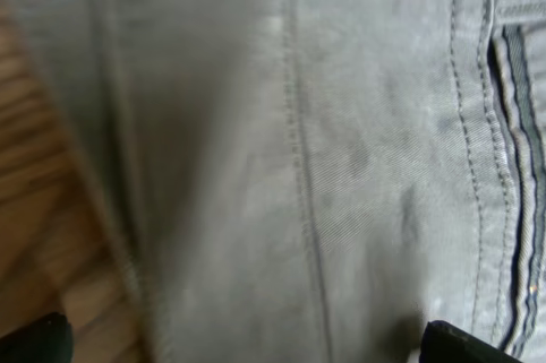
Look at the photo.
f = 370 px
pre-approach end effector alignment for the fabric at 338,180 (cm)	2.6 right, then 3.3 up
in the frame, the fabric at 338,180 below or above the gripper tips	above
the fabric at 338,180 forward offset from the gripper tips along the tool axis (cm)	2.5
